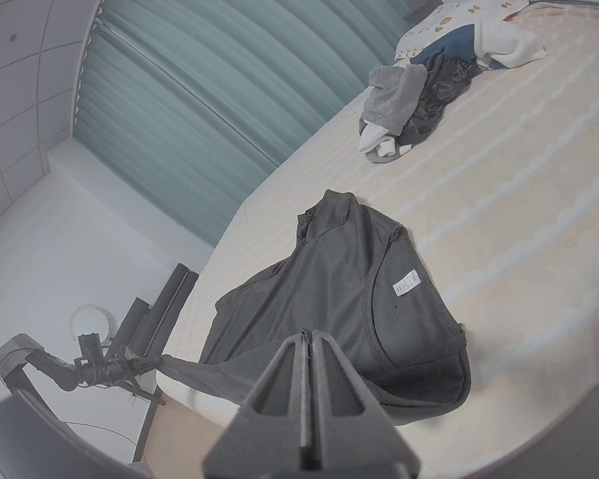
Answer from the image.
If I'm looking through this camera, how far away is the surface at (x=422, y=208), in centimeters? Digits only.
26.4
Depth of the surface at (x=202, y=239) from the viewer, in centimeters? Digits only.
265.6
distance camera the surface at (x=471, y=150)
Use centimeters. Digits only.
23.6
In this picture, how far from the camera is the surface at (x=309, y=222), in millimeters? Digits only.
474
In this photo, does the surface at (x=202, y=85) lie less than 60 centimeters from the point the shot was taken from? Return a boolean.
false
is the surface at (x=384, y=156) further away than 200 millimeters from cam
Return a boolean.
true
